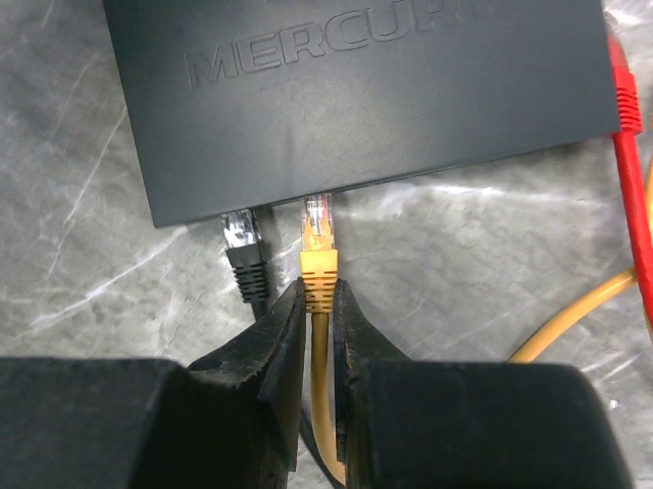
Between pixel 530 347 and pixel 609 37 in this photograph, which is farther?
pixel 530 347

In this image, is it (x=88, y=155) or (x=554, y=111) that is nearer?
(x=554, y=111)

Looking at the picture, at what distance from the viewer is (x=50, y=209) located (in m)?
0.169

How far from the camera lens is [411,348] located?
0.163m

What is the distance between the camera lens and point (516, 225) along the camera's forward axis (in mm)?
155

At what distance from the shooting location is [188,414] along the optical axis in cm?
4.2

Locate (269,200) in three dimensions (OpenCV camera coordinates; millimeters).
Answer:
(-22, -14, 137)

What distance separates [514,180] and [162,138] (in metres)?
0.130

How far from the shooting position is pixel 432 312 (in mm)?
161

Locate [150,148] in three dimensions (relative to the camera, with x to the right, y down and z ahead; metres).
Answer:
(-0.063, -0.032, 0.137)

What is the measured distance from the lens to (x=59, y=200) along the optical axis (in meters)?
0.168

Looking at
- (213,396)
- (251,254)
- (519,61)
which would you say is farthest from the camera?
(251,254)

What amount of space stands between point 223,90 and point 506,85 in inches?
3.61

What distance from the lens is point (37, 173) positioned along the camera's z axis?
16.8 cm

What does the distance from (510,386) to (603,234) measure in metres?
0.150

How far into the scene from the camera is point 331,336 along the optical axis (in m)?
0.154

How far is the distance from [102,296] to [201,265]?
0.153 feet

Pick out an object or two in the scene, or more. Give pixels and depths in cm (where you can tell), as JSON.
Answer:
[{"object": "black plug", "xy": [243, 250], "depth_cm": 15.0}, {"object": "red cable", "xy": [624, 122]}, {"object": "yellow cable", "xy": [324, 409]}, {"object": "yellow plug", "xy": [318, 232], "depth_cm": 14.4}]
